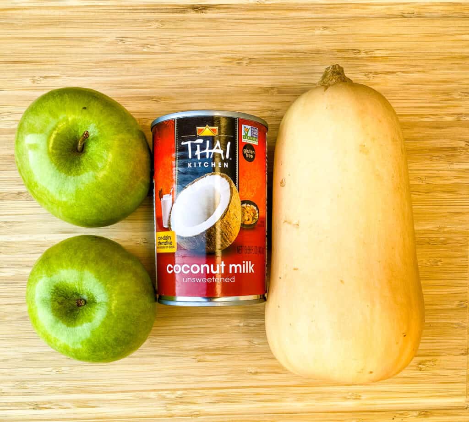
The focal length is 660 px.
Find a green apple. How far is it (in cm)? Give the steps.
Position in the image: (83, 157)
Edges: (35, 100), (130, 212)
Size in the image = sqrt((130 - 35)^2 + (212 - 100)^2) = 147 px
True size ≈ 8.7 cm
Depth = focal length * true size / size in the image = 660 * 8.7 / 147 = 39.1 cm
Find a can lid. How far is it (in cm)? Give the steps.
Position in the image: (210, 113)
Edges: (155, 119), (266, 122)
Size in the image = sqrt((266 - 155)^2 + (122 - 119)^2) = 111 px
True size ≈ 6.6 cm
Depth = focal length * true size / size in the image = 660 * 6.6 / 111 = 39.2 cm
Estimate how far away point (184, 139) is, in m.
0.39
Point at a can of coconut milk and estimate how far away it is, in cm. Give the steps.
Position in the image: (210, 208)
Edges: (209, 111), (212, 305)
Size in the image = sqrt((212 - 209)^2 + (305 - 111)^2) = 194 px
True size ≈ 11.5 cm
Depth = focal length * true size / size in the image = 660 * 11.5 / 194 = 39.1 cm
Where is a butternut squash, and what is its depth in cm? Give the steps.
Position in the image: (343, 238)
Edges: (335, 64), (347, 381)
Size in the image = sqrt((347 - 335)^2 + (381 - 64)^2) = 317 px
True size ≈ 19.0 cm
Depth = focal length * true size / size in the image = 660 * 19.0 / 317 = 39.6 cm
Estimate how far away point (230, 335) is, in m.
0.45
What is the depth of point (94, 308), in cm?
39.0
